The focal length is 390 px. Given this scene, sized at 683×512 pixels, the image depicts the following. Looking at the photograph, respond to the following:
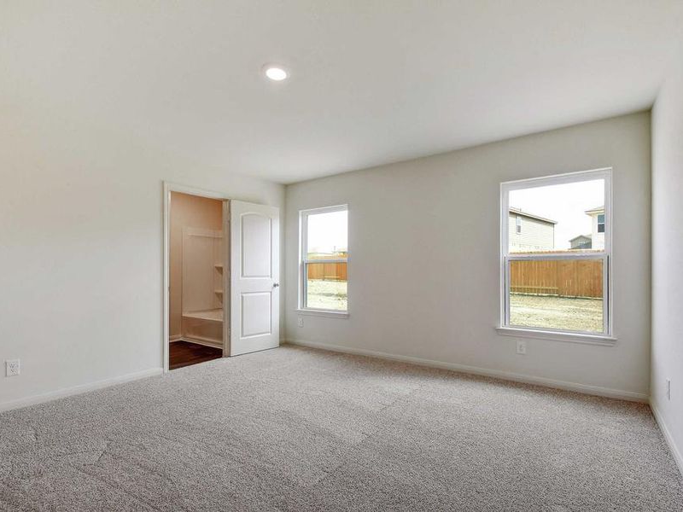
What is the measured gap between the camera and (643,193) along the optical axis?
3.14 m

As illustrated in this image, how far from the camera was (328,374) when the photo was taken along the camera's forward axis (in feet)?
13.1

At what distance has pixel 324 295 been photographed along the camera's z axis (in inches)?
211

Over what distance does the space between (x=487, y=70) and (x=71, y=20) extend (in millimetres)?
2372

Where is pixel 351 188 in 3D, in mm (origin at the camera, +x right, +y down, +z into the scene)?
(129, -874, 5034)

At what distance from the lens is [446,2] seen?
1.86 metres

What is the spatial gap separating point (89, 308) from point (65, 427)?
3.86ft

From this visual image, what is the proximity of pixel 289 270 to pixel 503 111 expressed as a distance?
3.51m

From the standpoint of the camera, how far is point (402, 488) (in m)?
1.92

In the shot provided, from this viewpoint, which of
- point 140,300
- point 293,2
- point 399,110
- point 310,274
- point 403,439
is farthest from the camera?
point 310,274

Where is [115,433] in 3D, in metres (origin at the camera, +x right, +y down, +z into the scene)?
(-1.47, 1.16, 2.57)

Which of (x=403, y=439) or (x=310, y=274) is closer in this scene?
(x=403, y=439)

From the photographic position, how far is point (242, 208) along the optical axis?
196 inches

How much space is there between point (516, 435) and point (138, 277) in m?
3.59

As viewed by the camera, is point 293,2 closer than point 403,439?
Yes

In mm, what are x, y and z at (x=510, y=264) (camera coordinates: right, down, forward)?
(1665, 88, 3840)

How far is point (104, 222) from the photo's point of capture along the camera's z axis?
12.0 ft

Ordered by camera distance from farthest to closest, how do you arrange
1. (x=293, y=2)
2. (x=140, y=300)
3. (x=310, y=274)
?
(x=310, y=274)
(x=140, y=300)
(x=293, y=2)

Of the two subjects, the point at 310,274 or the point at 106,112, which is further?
the point at 310,274

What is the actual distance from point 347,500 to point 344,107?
2635 mm

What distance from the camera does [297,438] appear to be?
2.49m

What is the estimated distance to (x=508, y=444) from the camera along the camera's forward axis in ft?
7.85

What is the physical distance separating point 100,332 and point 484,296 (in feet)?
12.0
